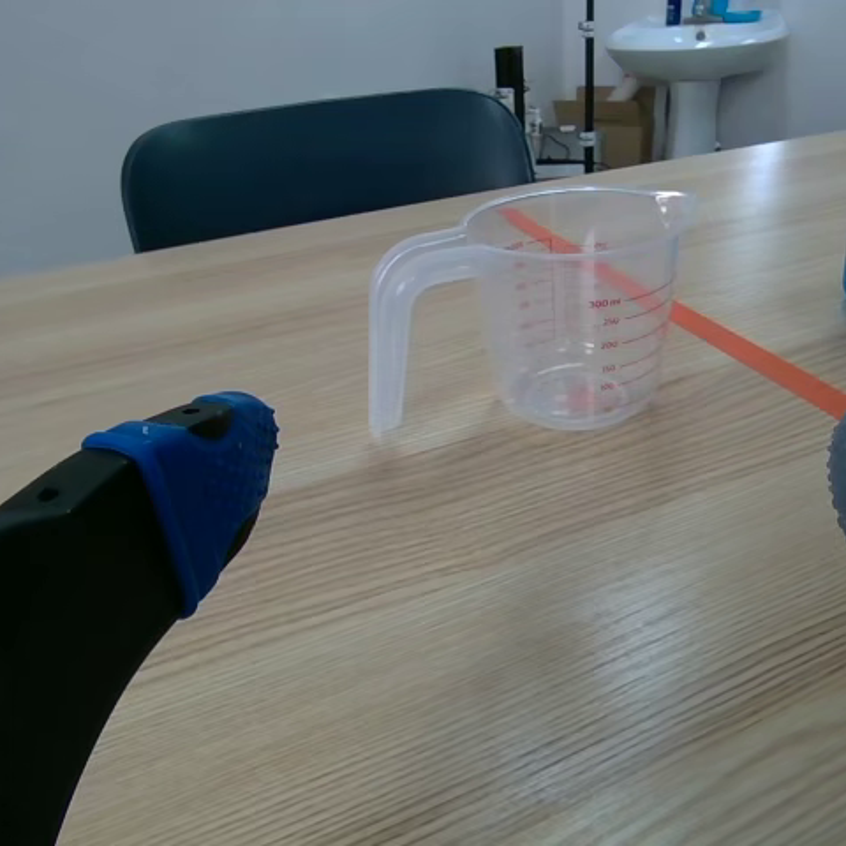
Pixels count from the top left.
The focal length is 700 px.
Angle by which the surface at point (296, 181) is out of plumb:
26°
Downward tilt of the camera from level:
32°
